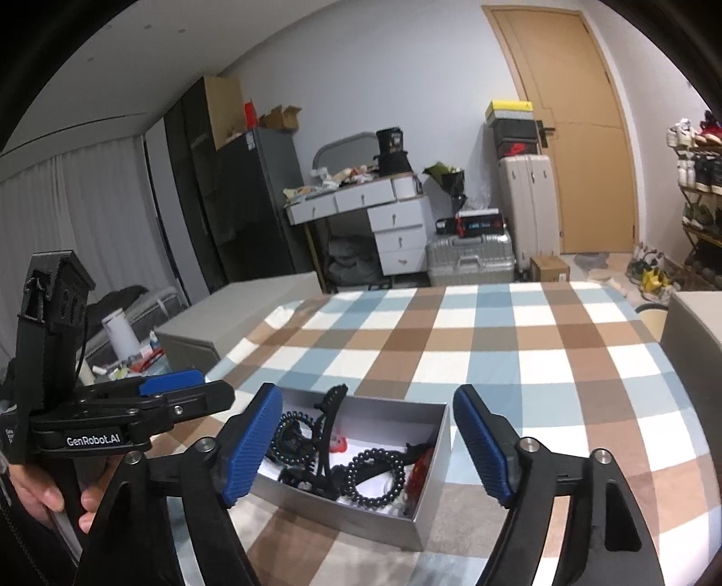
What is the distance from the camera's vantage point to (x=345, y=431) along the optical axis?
249 millimetres

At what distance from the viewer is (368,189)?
1.59m

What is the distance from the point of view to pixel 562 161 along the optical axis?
1421 mm

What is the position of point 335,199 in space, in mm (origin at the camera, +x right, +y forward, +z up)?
(-221, 1699, 744)

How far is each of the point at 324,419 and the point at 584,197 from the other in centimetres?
226.6

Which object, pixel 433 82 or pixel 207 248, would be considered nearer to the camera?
pixel 433 82

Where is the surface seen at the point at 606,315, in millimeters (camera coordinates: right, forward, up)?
(361, 309, -3)

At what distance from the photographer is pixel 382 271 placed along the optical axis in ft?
6.40

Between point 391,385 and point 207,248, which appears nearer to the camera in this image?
point 391,385

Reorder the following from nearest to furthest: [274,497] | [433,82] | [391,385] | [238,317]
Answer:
[274,497] → [391,385] → [238,317] → [433,82]

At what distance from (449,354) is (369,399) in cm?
17.0

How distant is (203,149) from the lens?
73.69 inches

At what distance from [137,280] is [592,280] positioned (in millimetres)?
4137

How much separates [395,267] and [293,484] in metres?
1.69

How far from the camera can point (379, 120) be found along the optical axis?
1.74 m

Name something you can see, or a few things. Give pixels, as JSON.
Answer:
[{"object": "bracelet", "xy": [377, 478]}, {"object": "box", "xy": [433, 451]}]

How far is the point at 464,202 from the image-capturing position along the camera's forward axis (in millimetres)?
1697

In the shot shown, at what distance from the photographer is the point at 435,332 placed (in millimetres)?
406
